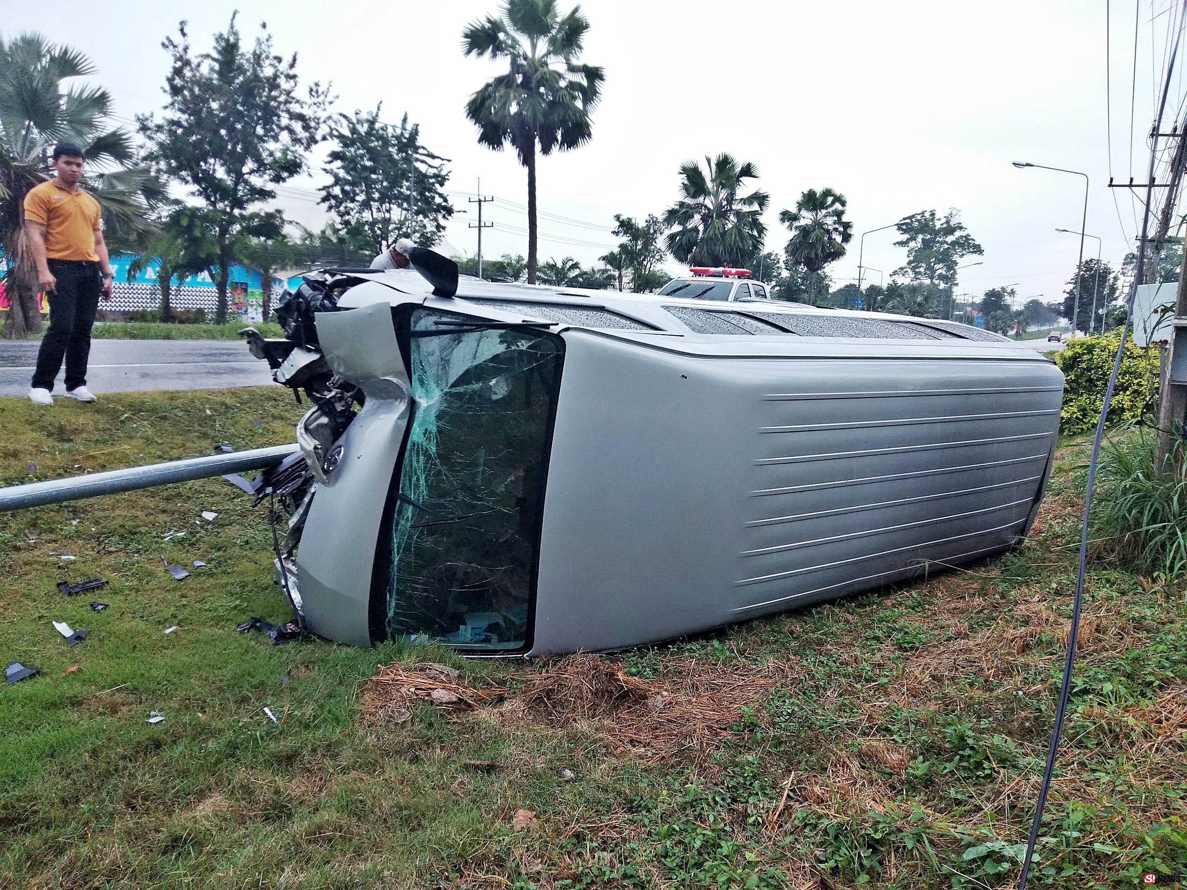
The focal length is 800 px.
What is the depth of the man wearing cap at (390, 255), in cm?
447.7
